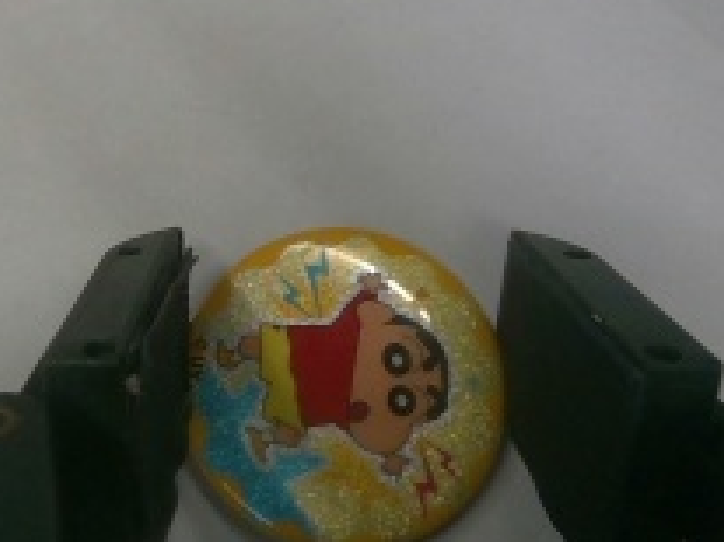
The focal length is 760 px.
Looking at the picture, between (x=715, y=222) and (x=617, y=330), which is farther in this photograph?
(x=715, y=222)

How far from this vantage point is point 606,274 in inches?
3.46

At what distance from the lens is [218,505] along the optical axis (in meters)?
0.088

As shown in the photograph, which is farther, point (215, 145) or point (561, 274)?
point (215, 145)

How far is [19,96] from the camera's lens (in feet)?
0.390

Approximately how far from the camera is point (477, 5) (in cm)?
13.8

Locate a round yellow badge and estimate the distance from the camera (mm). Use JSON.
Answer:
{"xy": [344, 393], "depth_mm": 87}

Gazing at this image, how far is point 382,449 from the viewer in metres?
0.086

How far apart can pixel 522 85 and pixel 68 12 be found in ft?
0.261

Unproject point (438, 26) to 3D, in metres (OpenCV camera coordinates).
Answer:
(0.013, -0.043, 0.135)

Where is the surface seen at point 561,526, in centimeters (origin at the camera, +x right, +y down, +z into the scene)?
(2.0, 2.7, 8.3)

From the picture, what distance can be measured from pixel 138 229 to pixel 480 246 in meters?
0.053

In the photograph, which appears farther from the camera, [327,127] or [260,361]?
[327,127]

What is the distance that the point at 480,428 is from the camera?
0.089m

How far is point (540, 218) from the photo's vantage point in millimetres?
124

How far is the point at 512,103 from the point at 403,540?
0.075 meters

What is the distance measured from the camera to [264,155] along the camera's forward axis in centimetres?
12.1
